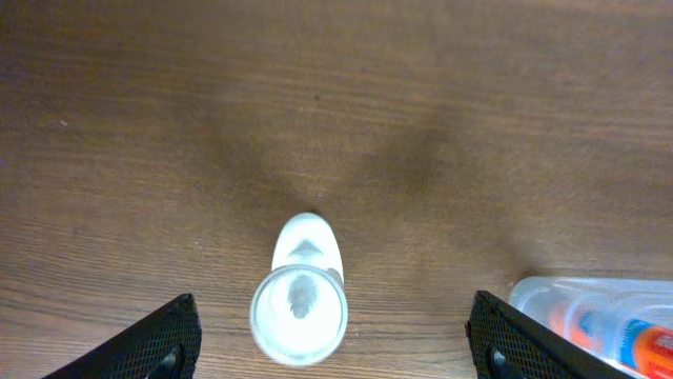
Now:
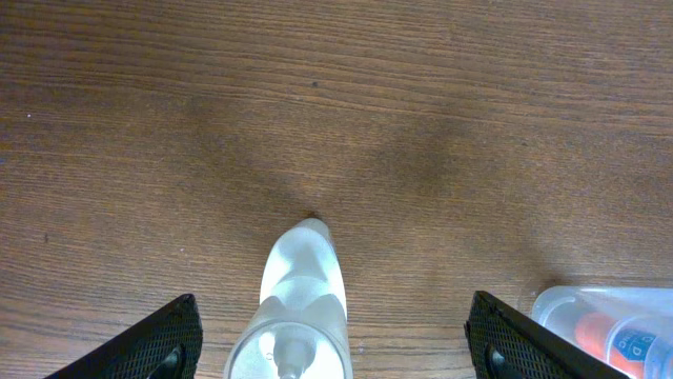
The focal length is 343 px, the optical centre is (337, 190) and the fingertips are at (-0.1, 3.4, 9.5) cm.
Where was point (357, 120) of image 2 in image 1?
[353, 129]
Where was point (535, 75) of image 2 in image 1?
[510, 91]
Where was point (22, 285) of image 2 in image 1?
[52, 274]
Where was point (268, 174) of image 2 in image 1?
[274, 176]
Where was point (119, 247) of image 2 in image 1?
[140, 240]
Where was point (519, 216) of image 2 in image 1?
[498, 214]
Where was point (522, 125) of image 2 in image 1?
[499, 134]
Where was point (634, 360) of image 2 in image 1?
[595, 336]
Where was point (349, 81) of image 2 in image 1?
[347, 95]
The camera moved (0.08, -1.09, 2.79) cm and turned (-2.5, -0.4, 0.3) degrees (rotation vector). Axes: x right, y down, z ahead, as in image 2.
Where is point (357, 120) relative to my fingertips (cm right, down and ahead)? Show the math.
Match in image 1: (353, 129)
Lens distortion: small
Corrected for the turn = (353, 129) rotated by (2.5, 0.4, -0.3) degrees = (355, 113)
Disparity in y = 113 - 120 = -7 px, too small to triangulate
Depth ≈ 22.5 cm
Right of the camera = (x - centre x) × depth / focal length = (357 - 337) × 22.5 / 343 = 1.3 cm
Down from the camera = (y - centre y) × depth / focal length = (120 - 190) × 22.5 / 343 = -4.6 cm
From the fingertips = (right, down, depth) - fingertips = (1.3, -4.6, 22.5) - (-0.1, 3.4, 9.5) = (1.4, -8.0, 13.0) cm
Would the fingertips close on that exact spot? no
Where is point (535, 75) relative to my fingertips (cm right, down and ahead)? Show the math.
Match in image 1: (510, 91)
Lens distortion: small
Corrected for the turn = (510, 91) rotated by (2.5, 0.4, -0.3) degrees = (515, 73)
Disparity in x = 515 - 535 = -20 px
Pixels from centre = 515 - 337 = 178 px
Depth = (focal length × move right - pixels from centre × move ahead) / disparity = (343 × 0.08 - 178 × 2.79) / (-20) = (27.44 - 496.62) / (-20) = -469.18 / (-20) = 23.5 cm
Right of the camera ≈ 13.8 cm
Down from the camera ≈ -8.0 cm
From the fingertips = (right, down, depth) - fingertips = (13.8, -8.0, 23.5) - (-0.1, 3.4, 9.5) = (13.9, -11.4, 14.0) cm
Would the fingertips close on that exact spot? no
